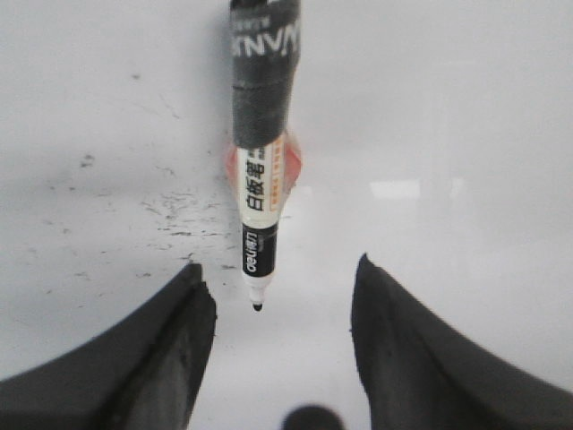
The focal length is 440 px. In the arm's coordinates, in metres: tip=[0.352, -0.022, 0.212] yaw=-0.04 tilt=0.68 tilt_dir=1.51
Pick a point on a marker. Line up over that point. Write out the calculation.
Marker: at (265, 26)
Where the gripper would land: (271, 334)
Offset right in the image ≈ -0.009 m
Offset up in the image ≈ 0.073 m
Image right, in the arm's axes = (cos(yaw), sin(yaw)) = (cos(-0.04), sin(-0.04)) = (0.999, -0.040)
Image up, in the arm's axes = (-sin(yaw), cos(yaw)) = (0.040, 0.999)
Move = offset right · image right + offset up · image up = -0.009 · (0.999, -0.040) + 0.073 · (0.040, 0.999) = (-0.006, 0.073) m
Goal = tip + move = (0.352, -0.022) + (-0.006, 0.073) = (0.346, 0.051) m
Distance to move = √((-0.006)² + 0.073²) = 0.073 m
Lined up already (within 0.02 m)? 0.073 ≥ 0.02, so no
